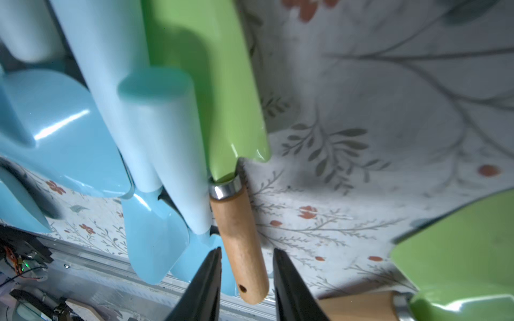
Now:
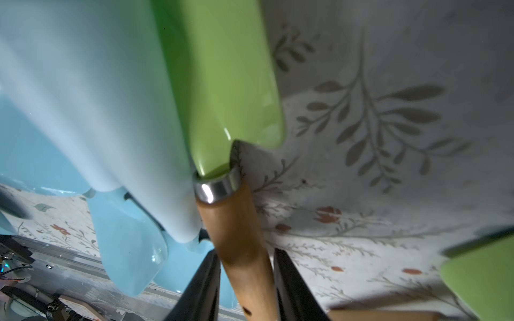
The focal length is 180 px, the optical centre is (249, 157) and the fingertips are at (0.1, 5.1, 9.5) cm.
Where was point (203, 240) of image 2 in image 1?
[213, 234]
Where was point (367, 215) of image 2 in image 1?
[336, 212]
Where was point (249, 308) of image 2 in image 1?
[244, 285]
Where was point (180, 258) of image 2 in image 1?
[194, 250]
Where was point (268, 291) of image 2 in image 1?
[259, 270]
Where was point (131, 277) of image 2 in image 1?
[153, 268]
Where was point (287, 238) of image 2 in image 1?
[279, 232]
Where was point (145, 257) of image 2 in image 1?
[166, 248]
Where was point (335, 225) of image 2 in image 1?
[314, 221]
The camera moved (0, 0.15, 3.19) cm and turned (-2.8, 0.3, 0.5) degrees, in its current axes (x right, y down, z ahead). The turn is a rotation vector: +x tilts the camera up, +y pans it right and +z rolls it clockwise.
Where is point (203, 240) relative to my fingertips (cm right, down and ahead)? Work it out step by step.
In image 1: (213, 234)
Lens distortion: small
Corrected for the turn = (213, 234) rotated by (2.8, -0.3, -0.5) degrees = (213, 224)
Shift in y = 224 − 240 = -16 px
Pixels from centre = 224 − 157 = 67 px
Depth = (focal length × move down − pixels from centre × move ahead) ÷ shift = (180 × 0.15 − 67 × 3.19) ÷ (-16) = (27 − 213.73) ÷ (-16) = -186.73 ÷ (-16) = 11.7 cm
Right of the camera ≈ -3.0 cm
Down from the camera ≈ 5.0 cm
From the fingertips = (right, down, depth) − fingertips = (-3.0, 5.0, 11.7) − (0.1, 5.1, 9.5) = (-3.1, -0.1, 2.2) cm
Between the fingers? no
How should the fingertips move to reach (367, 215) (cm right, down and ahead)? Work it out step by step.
In image 1: (336, 212)
Lens distortion: small
Corrected for the turn = (336, 212) rotated by (2.8, -0.3, -0.5) degrees = (334, 202)
Shift in x = 334 − 367 = -33 px
Pixels from centre = 334 − 249 = 85 px
Depth = (focal length × move right − pixels from centre × move ahead) ÷ shift = (180 × 0 − 85 × 3.19) ÷ (-33) = (0 − 271.15) ÷ (-33) = -271.15 ÷ (-33) = 8.2 cm
Right of the camera = (x − centre x) × depth ÷ focal length = (367 − 249) × 8.2 ÷ 180 = 5.4 cm
Down from the camera = (y − centre y) × depth ÷ focal length = (215 − 157) × 8.2 ÷ 180 = 2.6 cm
From the fingertips = (right, down, depth) − fingertips = (5.4, 2.6, 8.2) − (0.1, 5.1, 9.5) = (5.3, -2.5, -1.3) cm
Between the fingers? no
